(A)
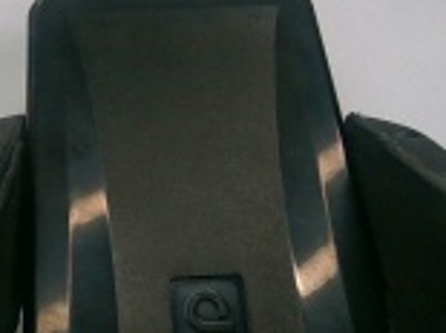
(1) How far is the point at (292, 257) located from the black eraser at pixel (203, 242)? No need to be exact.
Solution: 11 mm
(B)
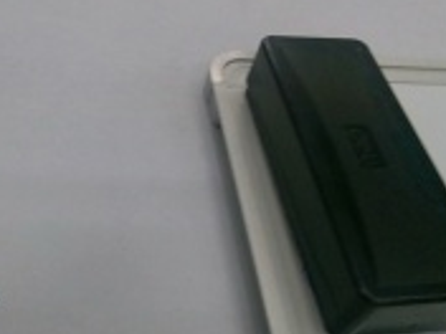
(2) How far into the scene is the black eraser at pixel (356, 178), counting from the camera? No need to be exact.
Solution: 194 mm
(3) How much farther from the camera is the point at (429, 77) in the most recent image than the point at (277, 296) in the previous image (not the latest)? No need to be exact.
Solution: 211 mm
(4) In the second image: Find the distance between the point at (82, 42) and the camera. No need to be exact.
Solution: 273 mm
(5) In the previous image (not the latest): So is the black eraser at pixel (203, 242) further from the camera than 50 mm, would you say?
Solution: Yes
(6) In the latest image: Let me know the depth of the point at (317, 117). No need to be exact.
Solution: 211 mm
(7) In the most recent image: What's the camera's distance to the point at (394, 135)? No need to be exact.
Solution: 213 mm
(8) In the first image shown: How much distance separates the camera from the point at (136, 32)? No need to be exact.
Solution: 94 mm
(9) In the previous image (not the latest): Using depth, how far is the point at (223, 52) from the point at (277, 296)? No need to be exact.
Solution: 37 mm
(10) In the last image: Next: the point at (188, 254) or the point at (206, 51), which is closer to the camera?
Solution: The point at (188, 254)
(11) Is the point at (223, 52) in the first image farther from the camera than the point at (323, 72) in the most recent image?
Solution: No
